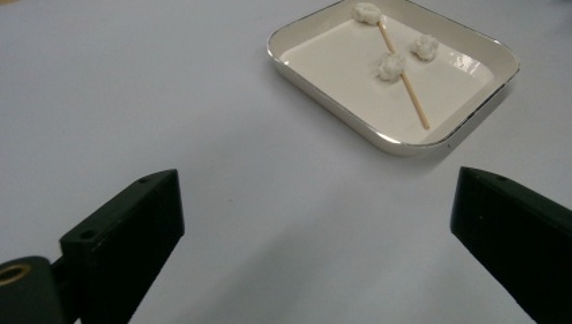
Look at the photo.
the white puffy ball at (425, 43) how wide
[inches]
0.8
camera to the white puffy ball at (425, 43) distance pls
[inches]
9.1
